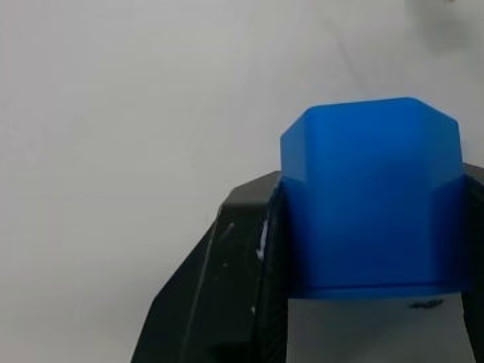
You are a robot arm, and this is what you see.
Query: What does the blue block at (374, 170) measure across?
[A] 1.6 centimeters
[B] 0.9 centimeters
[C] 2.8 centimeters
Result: C
